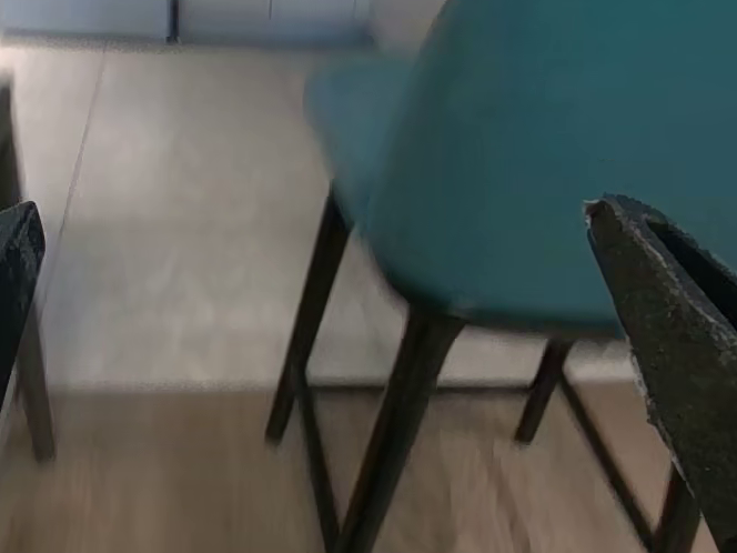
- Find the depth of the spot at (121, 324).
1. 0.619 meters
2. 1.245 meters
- 2. 1.245 meters
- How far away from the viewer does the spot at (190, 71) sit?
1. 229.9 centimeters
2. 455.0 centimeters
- 1. 229.9 centimeters
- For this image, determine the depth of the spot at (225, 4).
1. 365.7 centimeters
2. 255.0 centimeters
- 2. 255.0 centimeters
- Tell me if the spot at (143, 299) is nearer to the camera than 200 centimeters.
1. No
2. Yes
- 2. Yes
